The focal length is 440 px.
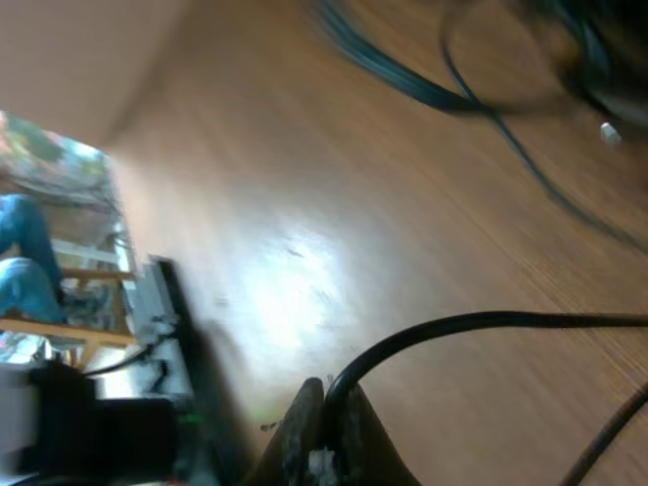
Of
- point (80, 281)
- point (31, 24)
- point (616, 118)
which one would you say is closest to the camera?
point (616, 118)

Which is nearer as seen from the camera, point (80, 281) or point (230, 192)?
point (230, 192)

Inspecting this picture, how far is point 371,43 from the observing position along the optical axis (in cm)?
36.5

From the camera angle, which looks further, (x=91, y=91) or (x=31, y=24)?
(x=91, y=91)

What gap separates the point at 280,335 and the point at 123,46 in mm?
558

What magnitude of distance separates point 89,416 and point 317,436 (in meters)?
0.270

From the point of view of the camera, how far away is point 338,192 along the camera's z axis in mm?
346

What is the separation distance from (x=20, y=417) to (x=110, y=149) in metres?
0.553

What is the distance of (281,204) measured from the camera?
388mm

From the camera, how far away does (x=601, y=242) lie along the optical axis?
21.5cm

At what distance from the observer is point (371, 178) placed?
327 millimetres

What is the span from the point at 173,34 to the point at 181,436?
0.573 metres

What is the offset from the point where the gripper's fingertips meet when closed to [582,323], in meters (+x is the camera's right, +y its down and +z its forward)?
(0.125, 0.005, 0.117)

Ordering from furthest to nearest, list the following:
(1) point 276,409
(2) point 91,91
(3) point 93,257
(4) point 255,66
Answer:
1. (3) point 93,257
2. (2) point 91,91
3. (4) point 255,66
4. (1) point 276,409

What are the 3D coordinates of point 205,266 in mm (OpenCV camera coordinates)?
(-118, 24, 443)

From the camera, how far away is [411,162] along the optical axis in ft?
1.007

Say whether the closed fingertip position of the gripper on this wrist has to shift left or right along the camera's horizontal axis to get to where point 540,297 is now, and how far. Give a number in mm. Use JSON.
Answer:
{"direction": "right", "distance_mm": 112}

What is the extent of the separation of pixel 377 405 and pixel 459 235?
11.9 centimetres

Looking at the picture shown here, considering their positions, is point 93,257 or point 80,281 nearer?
point 80,281

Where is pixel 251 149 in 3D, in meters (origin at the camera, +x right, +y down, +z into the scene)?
(-0.072, -0.094, 0.442)

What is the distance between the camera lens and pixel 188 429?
1.132 feet

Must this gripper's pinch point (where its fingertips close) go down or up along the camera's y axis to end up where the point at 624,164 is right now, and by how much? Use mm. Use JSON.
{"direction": "up", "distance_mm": 75}

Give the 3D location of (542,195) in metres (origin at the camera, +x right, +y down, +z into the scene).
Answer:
(0.122, -0.027, 0.241)

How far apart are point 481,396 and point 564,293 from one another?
0.071 metres

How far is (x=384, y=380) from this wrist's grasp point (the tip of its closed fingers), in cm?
19.4

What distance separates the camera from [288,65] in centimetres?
43.7

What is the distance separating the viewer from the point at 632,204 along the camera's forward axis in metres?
0.210
